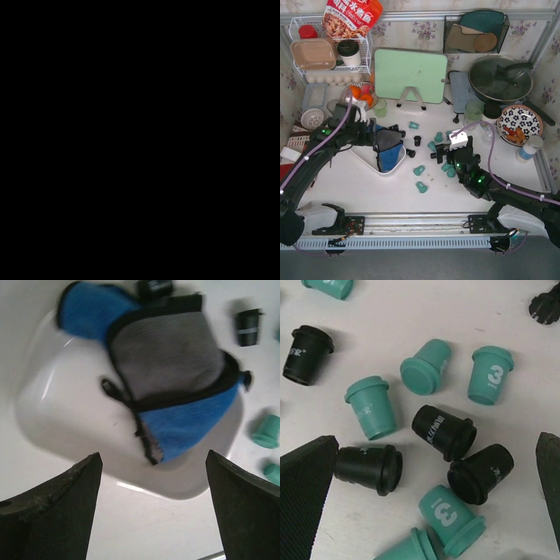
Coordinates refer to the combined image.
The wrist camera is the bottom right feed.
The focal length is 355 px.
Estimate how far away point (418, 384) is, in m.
0.289
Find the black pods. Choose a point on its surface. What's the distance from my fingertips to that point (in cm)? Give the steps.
Where the fingertips would meet: pixel (422, 445), depth ≈ 14.9 cm
Black pods: pixel (443, 428), depth ≈ 26.0 cm
Ahead = object depth − fingertip depth = 26.0 − 14.9 = 11.1 cm
Right of the fingertips ≈ 1.1 cm
Down from the fingertips ≈ 0.1 cm
Distance = √(ahead² + right² + down²) = √(11.1² + 1.1² + 0.1²) = 11.2 cm
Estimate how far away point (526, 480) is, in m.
0.276
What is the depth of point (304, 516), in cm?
11.6
